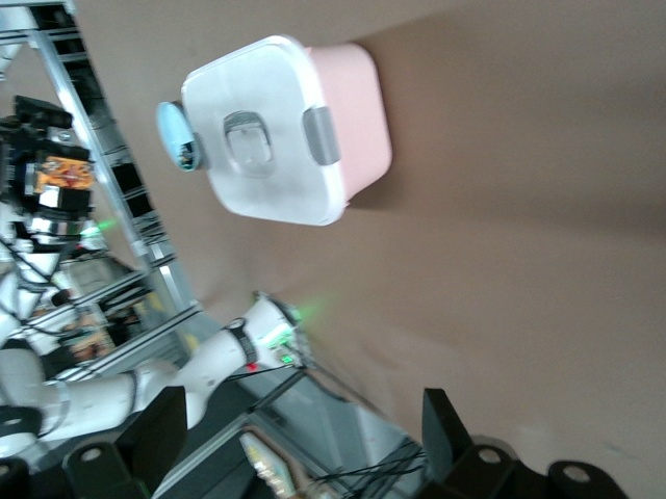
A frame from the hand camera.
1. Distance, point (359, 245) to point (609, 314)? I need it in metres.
0.400
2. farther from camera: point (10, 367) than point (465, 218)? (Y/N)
Y
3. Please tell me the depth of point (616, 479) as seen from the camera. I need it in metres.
0.566
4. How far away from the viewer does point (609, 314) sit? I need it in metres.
0.470
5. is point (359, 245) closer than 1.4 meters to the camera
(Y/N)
Y
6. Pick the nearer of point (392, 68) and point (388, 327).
point (392, 68)
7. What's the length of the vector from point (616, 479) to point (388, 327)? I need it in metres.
0.410
